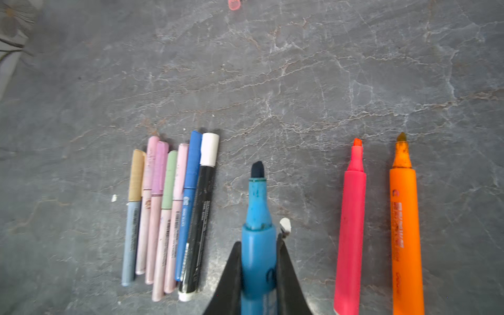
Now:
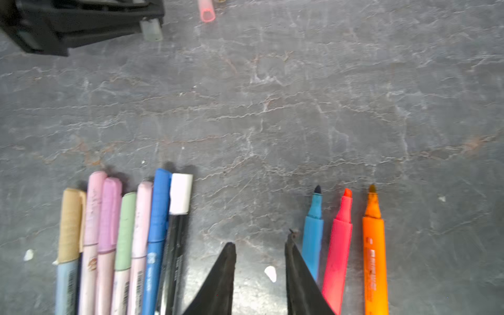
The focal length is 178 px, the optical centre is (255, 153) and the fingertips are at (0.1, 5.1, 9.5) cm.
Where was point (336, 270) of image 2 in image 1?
[351, 223]
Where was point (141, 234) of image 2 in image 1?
[179, 181]
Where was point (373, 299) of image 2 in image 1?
[401, 258]
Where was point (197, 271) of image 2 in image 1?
[221, 217]
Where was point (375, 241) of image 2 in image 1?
[403, 193]
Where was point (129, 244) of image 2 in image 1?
[171, 190]
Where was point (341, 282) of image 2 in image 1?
[358, 237]
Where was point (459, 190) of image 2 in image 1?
out of view
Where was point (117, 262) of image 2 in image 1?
[163, 203]
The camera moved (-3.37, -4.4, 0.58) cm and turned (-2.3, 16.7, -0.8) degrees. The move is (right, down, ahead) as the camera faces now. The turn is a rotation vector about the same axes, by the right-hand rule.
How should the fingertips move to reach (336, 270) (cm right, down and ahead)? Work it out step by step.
In image 1: (351, 223)
Lens distortion: small
Without the rotation = (351, 223) rotated by (2.3, -16.7, 0.8) degrees = (290, 209)
Parallax in y = 209 - 270 = -61 px
Pixels from centre = 209 - 153 = 56 px
Depth = (focal length * move down - pixels from centre * move ahead) / parallax = (178 * (-4.4) - 56 * 0.58) / (-61) = (-783.2 - 32.48) / (-61) = -815.68 / (-61) = 13.4 cm
Right of the camera ≈ 6.1 cm
Down from the camera ≈ 8.3 cm
Offset = (right, down, depth) - fingertips = (6.1, 8.3, 13.4) - (0.1, 5.1, 9.5) = (6.0, 3.2, 3.9) cm
Would the fingertips close on that exact spot? no
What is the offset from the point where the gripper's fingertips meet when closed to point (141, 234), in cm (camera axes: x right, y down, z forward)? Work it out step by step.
In image 1: (179, 181)
Lens distortion: small
Without the rotation = (179, 181) rotated by (2.3, -16.7, 0.8) degrees = (107, 177)
Parallax in y = 177 - 234 = -57 px
Pixels from centre = 177 - 153 = 24 px
Depth = (focal length * move down - pixels from centre * move ahead) / parallax = (178 * (-4.4) - 24 * 0.58) / (-57) = (-783.2 - 13.92) / (-57) = -797.12 / (-57) = 14.0 cm
Right of the camera ≈ -9.1 cm
Down from the camera ≈ 6.0 cm
Offset = (right, down, depth) - fingertips = (-9.1, 6.0, 14.0) - (0.1, 5.1, 9.5) = (-9.2, 0.9, 4.5) cm
Would the fingertips close on that exact spot? no
